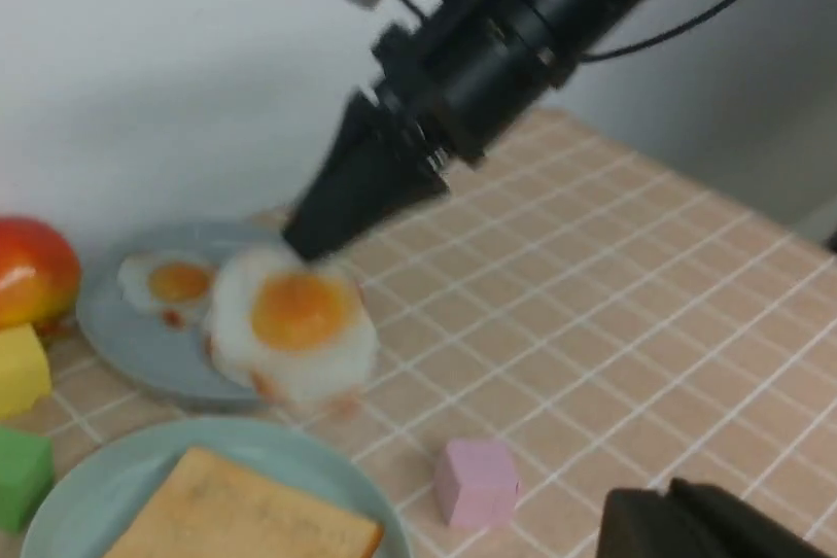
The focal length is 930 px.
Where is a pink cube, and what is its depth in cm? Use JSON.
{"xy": [478, 484], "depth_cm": 48.9}
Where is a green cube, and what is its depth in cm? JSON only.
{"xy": [6, 463], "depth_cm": 45.8}
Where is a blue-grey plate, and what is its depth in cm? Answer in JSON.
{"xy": [152, 352], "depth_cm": 57.9}
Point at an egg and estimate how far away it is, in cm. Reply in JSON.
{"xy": [166, 278], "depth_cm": 64.2}
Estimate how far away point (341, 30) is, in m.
0.70
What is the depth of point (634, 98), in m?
1.11
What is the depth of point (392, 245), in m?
0.75
